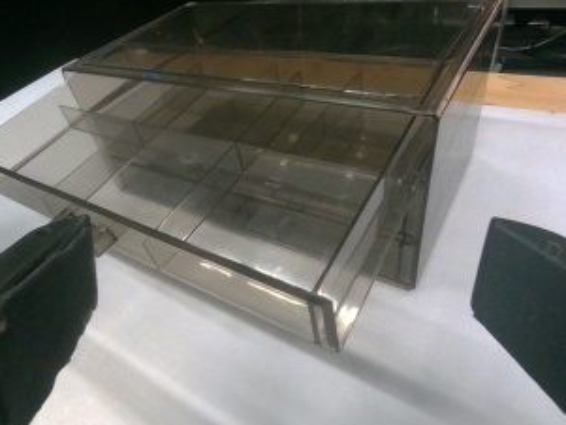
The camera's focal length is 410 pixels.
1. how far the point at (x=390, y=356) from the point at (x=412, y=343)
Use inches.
0.5 inches
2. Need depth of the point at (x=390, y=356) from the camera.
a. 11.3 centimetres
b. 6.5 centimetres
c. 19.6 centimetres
c. 19.6 centimetres
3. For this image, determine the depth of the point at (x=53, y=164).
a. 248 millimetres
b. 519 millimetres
a. 248 millimetres
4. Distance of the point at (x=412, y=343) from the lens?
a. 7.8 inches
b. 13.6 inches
a. 7.8 inches
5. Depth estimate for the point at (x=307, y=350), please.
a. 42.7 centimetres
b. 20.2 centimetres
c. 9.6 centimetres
b. 20.2 centimetres
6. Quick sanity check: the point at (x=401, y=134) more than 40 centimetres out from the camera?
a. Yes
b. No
b. No
